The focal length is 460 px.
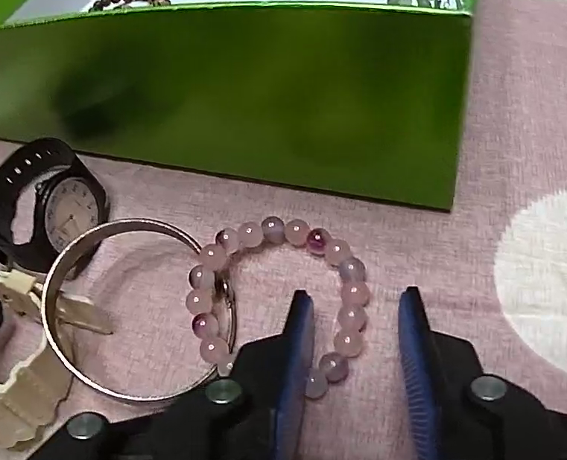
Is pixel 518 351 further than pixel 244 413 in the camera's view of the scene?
Yes

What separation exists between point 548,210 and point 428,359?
0.079 m

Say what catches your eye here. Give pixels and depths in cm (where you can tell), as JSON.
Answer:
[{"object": "green box", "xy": [251, 76], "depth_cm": 11.8}, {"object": "pink bead bracelet", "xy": [281, 292]}]

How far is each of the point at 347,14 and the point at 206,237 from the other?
0.300ft

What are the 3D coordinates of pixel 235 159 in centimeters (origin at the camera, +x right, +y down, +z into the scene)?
(-1.7, -2.4, 15.6)

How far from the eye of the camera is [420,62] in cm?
9.5

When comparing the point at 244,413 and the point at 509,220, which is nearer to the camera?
the point at 244,413

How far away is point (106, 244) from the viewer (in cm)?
16.6

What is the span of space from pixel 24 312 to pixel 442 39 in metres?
0.169

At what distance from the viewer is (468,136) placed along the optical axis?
15.7 cm

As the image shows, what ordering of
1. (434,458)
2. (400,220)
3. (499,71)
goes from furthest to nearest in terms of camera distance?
(499,71)
(400,220)
(434,458)

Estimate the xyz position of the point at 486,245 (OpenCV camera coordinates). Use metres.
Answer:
(0.062, 0.006, 0.133)

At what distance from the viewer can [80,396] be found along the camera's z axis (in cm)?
13.5

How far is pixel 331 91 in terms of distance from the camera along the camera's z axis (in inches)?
4.48

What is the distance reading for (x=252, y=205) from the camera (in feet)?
0.527

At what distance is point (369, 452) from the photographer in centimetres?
11.0

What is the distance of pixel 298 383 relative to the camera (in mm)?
99

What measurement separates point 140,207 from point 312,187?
6.8 cm
